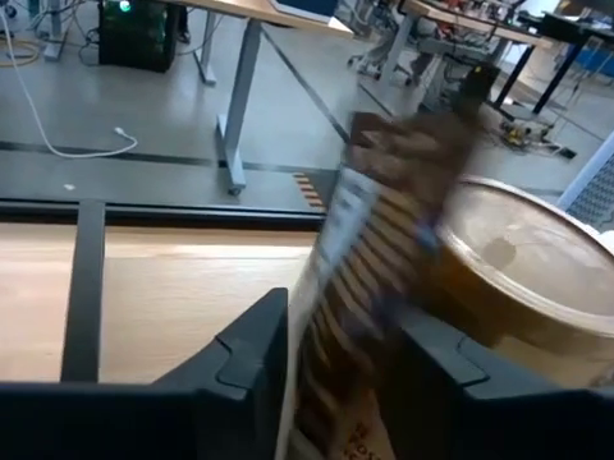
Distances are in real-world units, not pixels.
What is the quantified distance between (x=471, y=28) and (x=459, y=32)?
0.380ft

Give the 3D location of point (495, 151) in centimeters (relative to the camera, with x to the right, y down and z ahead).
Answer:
(166.5, -69.6, 376.8)

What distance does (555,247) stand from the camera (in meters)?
0.115

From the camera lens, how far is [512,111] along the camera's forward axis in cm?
442.4

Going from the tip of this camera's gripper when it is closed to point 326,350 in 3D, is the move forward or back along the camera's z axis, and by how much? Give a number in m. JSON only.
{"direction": "back", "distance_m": 0.029}

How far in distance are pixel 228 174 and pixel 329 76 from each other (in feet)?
7.811

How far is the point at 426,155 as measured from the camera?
7.1 cm

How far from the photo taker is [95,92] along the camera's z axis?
2.402 meters

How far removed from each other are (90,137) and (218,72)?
1533 millimetres

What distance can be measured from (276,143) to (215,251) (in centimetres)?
226.9

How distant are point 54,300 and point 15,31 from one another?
327.8 centimetres

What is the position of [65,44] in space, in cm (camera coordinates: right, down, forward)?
(-171.9, -132.7, 283.3)

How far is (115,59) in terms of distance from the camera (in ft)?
9.239

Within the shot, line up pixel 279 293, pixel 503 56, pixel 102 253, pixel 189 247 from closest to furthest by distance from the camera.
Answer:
pixel 279 293
pixel 102 253
pixel 189 247
pixel 503 56

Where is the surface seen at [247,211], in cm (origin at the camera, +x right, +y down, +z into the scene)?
(-7.4, -2.3, 50.6)

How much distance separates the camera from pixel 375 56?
437.5cm

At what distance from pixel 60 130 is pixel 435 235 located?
7.643 feet

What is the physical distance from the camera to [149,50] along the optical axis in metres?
2.856

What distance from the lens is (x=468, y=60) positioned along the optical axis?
375.4cm

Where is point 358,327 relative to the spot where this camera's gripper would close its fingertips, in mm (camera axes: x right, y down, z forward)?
(6, -2, -33)

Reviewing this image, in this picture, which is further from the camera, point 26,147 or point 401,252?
point 26,147

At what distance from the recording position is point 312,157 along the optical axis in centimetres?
262.4

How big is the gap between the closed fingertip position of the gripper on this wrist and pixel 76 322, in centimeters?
8.8

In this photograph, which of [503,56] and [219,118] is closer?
[219,118]

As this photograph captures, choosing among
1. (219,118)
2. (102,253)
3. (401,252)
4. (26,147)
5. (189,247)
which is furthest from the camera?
(219,118)

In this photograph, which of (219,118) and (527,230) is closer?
(527,230)

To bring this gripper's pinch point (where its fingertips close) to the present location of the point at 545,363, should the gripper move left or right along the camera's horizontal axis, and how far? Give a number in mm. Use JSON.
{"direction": "right", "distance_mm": 47}
